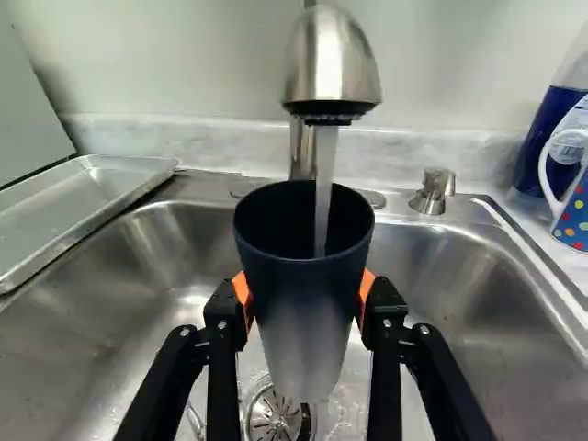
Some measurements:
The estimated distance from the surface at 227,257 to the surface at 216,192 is 11.6 centimeters.
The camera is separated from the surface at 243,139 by 41.1 centimeters.
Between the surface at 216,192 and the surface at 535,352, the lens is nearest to the surface at 535,352.
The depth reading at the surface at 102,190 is 38.1 centimeters.
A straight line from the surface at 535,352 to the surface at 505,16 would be 41.9 centimeters long.
